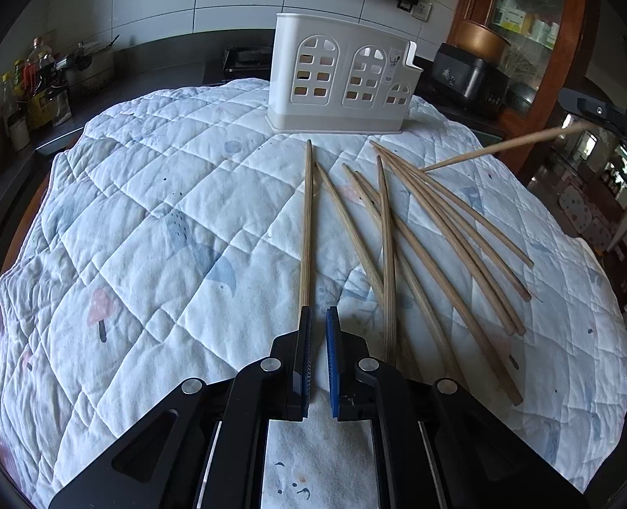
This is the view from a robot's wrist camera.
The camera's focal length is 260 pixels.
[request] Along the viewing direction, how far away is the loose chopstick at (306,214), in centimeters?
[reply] 18.5 centimeters
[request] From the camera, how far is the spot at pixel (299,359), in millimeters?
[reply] 84 millimeters
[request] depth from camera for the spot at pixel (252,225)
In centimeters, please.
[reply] 17.6 centimeters
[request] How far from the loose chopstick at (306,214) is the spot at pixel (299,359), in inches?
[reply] 4.7 inches
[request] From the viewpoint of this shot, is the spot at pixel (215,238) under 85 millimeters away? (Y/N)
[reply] N
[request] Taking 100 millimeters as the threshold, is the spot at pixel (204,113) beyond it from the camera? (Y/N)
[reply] Y
